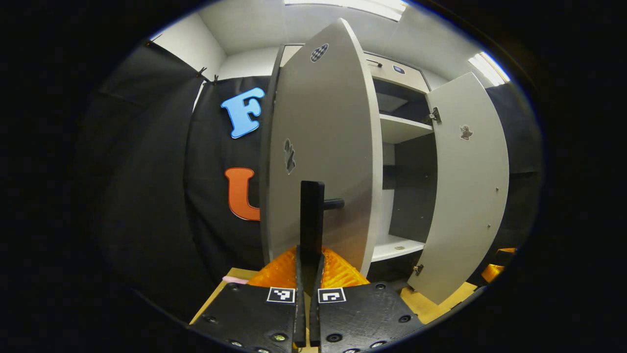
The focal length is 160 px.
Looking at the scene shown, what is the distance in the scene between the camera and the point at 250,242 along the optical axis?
0.714 m

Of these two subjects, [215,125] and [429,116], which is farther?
[215,125]

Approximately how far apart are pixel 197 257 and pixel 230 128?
33.02 inches

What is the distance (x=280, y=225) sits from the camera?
24.6 cm

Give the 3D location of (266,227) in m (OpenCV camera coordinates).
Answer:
(-0.091, 0.109, 0.291)

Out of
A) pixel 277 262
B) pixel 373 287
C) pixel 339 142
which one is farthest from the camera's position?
pixel 339 142

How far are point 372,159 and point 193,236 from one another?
95.3 cm

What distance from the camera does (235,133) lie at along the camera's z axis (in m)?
0.704

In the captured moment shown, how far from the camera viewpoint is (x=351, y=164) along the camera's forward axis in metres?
0.129

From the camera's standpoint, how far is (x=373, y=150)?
0.111 m

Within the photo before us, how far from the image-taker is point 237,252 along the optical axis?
0.701 m

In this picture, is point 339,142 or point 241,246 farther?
point 241,246

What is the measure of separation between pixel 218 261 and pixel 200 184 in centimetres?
51.8

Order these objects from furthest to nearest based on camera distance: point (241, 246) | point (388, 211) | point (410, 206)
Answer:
point (241, 246), point (388, 211), point (410, 206)

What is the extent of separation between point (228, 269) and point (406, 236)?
972 millimetres

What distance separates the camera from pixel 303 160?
7.60 inches

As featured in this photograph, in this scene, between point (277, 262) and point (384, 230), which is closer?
point (277, 262)

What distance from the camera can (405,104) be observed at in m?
0.465

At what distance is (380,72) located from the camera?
0.325m

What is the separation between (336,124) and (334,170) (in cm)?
5.2

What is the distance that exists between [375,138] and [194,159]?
845mm

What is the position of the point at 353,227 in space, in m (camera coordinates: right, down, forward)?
(0.035, 0.047, 0.124)

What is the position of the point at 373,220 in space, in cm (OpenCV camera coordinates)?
(4.7, 3.6, 11.1)
